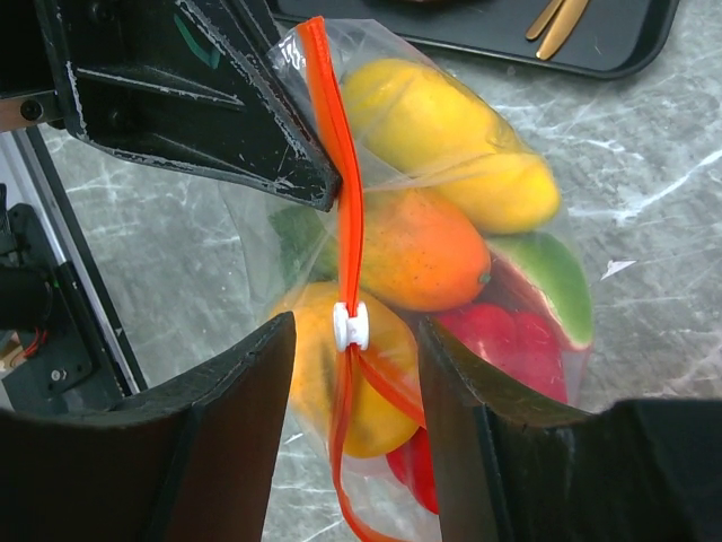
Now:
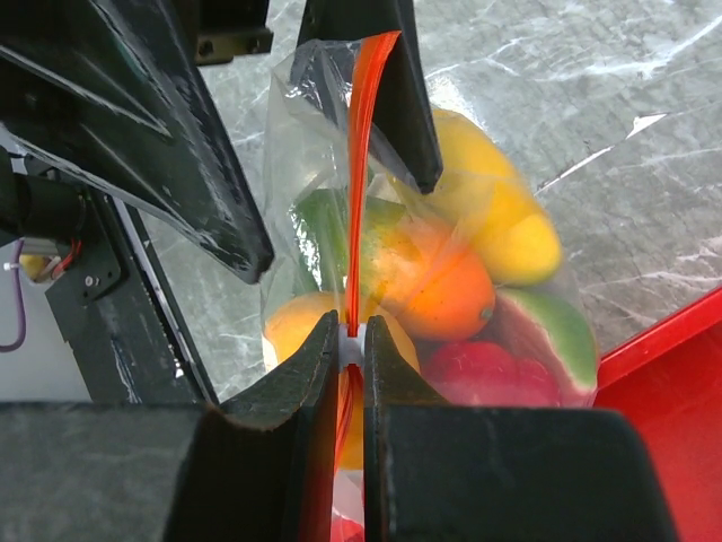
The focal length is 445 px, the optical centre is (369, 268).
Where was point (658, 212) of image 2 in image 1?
[627, 351]
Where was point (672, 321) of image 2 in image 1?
hidden
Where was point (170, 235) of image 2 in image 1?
[148, 328]
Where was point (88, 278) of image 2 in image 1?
[55, 372]
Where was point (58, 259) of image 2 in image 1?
[21, 347]
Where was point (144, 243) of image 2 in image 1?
[117, 331]
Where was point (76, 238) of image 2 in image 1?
[41, 327]
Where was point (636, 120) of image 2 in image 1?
[610, 263]
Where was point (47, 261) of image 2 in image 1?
[6, 347]
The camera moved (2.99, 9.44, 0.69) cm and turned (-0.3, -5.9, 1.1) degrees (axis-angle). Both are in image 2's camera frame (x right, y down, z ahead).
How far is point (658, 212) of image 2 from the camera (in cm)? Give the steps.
In image 1: (627, 351)
Lens distortion: small
Corrected for the turn = (627, 351) rotated by (0.3, 5.9, -1.1) degrees = (694, 349)
Disparity in y = 349 − 212 = 137 px
Pixels from centre = 349 − 268 = 81 px
Depth = (focal length × move down − pixels from centre × move ahead) ÷ disparity = (445 × 9.44 − 81 × 0.69) ÷ 137 = (4200.8 − 55.89) ÷ 137 = 4144.91 ÷ 137 = 30.3 cm
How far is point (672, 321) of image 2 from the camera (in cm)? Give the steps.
In image 1: hidden, so can't triangulate
Estimated depth ≈ 23.0 cm
